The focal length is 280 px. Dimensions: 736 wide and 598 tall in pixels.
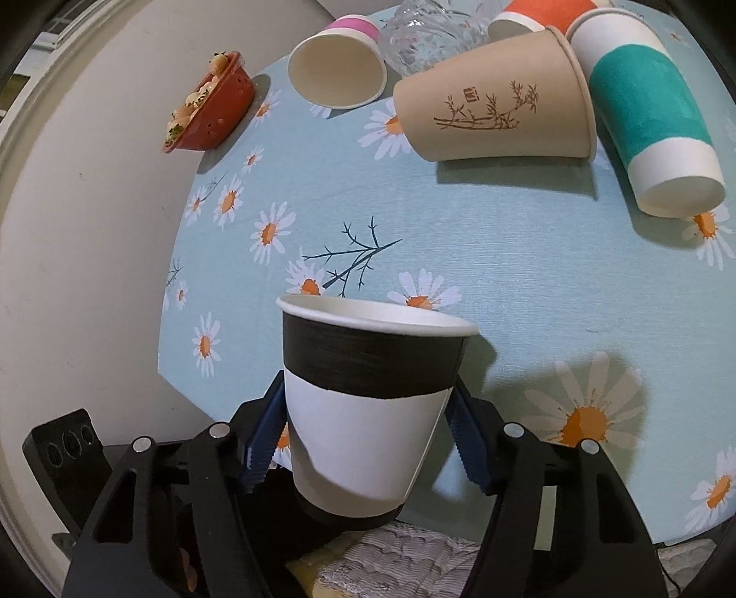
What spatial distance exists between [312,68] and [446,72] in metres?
0.124

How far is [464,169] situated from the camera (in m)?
0.137

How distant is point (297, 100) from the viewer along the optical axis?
0.792 ft

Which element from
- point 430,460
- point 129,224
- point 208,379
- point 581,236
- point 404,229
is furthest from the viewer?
point 129,224

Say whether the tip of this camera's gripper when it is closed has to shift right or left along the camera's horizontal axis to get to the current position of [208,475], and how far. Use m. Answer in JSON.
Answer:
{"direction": "left", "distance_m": 0.042}

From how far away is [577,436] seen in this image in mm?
89

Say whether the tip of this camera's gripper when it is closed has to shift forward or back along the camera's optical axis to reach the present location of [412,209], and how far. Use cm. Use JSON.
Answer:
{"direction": "forward", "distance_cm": 2.2}

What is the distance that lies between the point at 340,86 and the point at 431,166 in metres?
0.108

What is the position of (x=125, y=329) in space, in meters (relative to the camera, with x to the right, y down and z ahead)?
(-0.543, 0.055, 0.469)

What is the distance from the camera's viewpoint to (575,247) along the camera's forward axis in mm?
102

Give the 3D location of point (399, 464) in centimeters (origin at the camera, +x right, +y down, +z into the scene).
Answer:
(1.2, 5.5, 8.6)

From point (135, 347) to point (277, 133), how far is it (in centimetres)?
57.7

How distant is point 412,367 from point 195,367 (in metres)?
0.270

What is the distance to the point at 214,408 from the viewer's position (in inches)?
9.08

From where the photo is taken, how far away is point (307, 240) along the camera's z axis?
0.191 meters

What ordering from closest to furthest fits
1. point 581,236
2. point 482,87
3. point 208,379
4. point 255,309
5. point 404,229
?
point 482,87 → point 581,236 → point 404,229 → point 255,309 → point 208,379

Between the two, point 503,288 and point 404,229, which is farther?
point 404,229

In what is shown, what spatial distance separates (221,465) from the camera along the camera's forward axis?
2.42 inches

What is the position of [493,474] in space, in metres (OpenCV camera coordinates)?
(0.035, 0.046, 0.061)

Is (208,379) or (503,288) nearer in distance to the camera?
(503,288)

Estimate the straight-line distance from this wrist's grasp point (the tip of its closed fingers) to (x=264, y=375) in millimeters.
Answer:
101

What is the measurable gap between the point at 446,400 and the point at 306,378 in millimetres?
49

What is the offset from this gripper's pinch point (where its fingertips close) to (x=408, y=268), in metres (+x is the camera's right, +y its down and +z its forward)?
(0.022, -0.056, 0.018)

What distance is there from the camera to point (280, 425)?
0.316ft

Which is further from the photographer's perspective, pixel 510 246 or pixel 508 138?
pixel 510 246

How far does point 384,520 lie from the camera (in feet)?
0.304

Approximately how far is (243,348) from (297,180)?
5.68 inches
